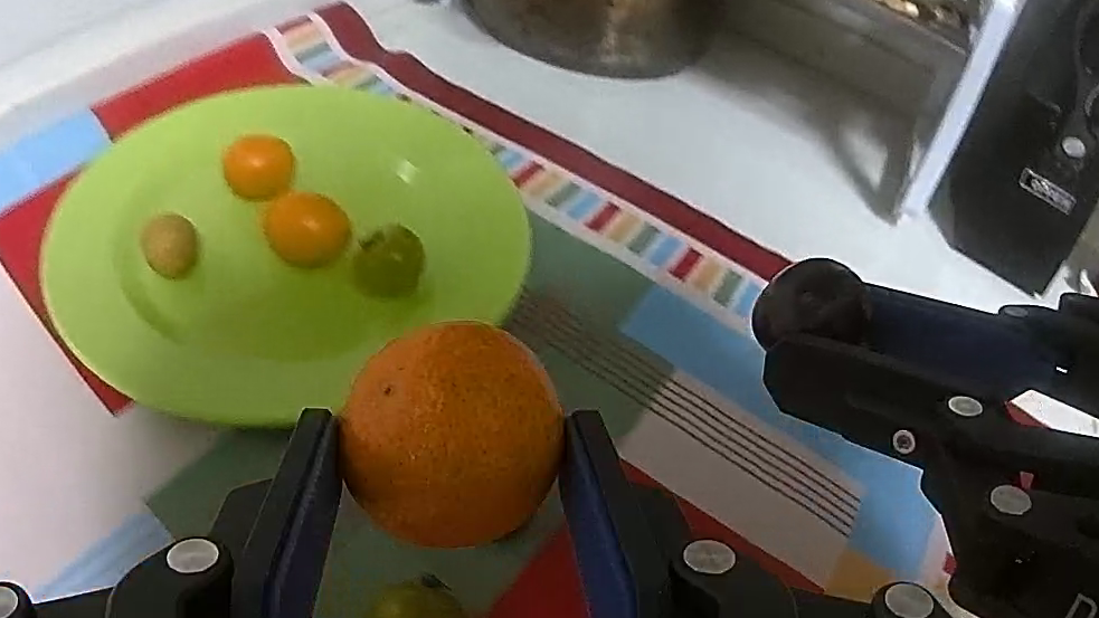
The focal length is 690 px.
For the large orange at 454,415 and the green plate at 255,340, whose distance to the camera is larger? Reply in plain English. Seen from the camera, of the large orange at 454,415 and the green plate at 255,340 the further one is the green plate.
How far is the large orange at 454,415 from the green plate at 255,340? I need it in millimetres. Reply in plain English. Measured point to point, the large orange at 454,415 and the green plate at 255,340 are 176 mm apart.
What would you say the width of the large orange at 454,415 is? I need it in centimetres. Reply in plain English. In reality, the large orange at 454,415 is 3.7 cm wide.
